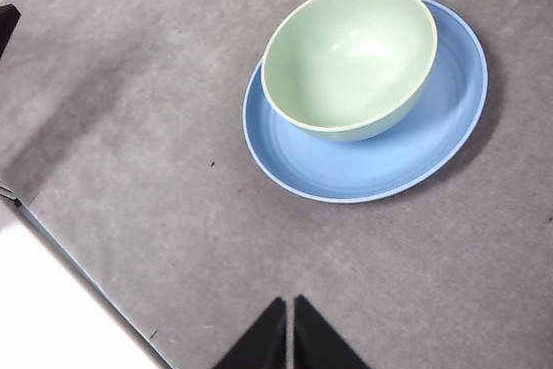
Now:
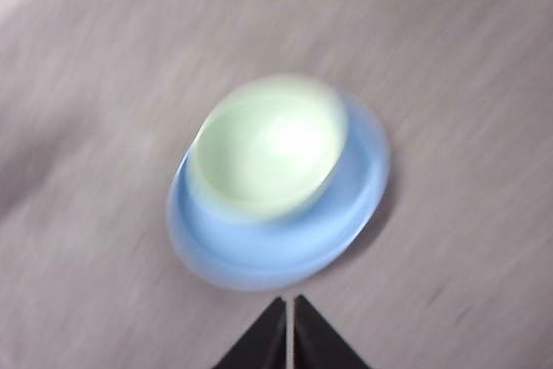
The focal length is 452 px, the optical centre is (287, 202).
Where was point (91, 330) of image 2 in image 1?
[173, 250]
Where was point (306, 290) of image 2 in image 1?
[393, 210]
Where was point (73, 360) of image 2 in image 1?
[158, 278]
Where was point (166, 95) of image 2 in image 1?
[231, 6]
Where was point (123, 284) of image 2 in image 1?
[200, 205]
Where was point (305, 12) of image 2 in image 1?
out of view
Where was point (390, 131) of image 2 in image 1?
[490, 31]
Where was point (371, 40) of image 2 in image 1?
out of view
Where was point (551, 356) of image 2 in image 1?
out of view
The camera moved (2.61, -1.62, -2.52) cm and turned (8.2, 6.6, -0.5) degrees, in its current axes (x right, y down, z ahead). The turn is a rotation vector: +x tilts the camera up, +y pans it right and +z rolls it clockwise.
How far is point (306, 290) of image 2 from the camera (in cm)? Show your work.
Match in image 1: (393, 210)
Lens distortion: small
Corrected for the turn = (393, 210) rotated by (-8.2, -6.6, 0.5) degrees = (340, 275)
Disparity in x = 340 - 306 = 34 px
Pixels from centre = 340 - 287 = 53 px
Depth = (focal length × move right - pixels from centre × move ahead) / disparity = (452 × 2.61 - 53 × (-2.52)) / 34 = (1179.72 - (-133.56)) / 34 = 1313.28 / 34 = 38.6 cm
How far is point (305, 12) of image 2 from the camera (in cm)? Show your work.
Match in image 1: out of view, so can't triangulate
Estimated depth ≈ 57.3 cm
